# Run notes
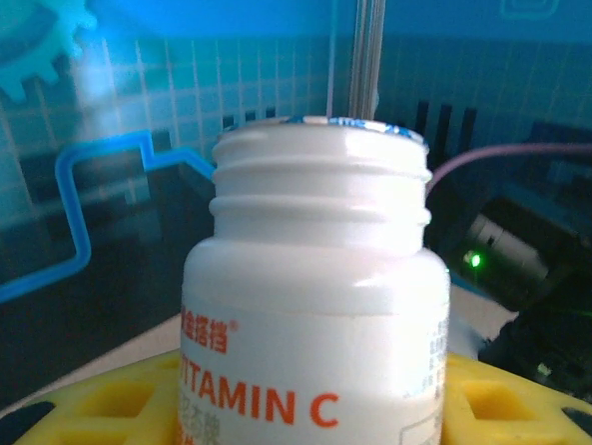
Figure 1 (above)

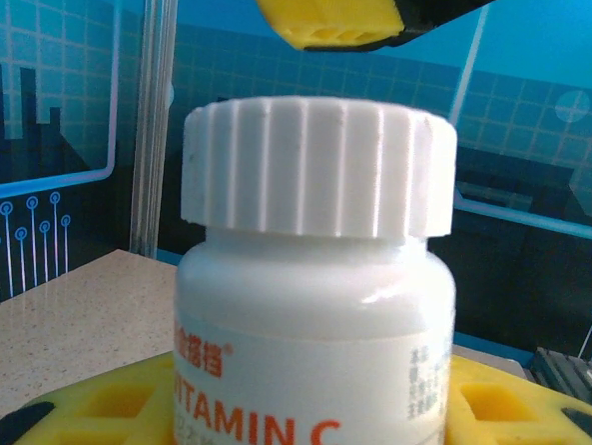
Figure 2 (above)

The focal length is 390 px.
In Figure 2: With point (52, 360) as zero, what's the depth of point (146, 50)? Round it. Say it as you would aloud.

twenty-two centimetres

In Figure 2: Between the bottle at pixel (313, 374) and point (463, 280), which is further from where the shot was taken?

point (463, 280)

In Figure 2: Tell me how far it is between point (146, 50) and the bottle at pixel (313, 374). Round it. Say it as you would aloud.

seventy-two centimetres

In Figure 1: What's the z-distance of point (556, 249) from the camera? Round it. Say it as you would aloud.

twenty-two centimetres

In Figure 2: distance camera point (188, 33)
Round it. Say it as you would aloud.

sixty-five centimetres

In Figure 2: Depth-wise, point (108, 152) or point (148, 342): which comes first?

point (148, 342)

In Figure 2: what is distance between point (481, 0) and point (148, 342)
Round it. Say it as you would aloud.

forty-eight centimetres

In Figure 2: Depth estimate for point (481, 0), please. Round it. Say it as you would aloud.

fourteen centimetres

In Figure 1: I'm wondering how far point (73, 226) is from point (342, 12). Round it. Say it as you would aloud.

fifty-five centimetres

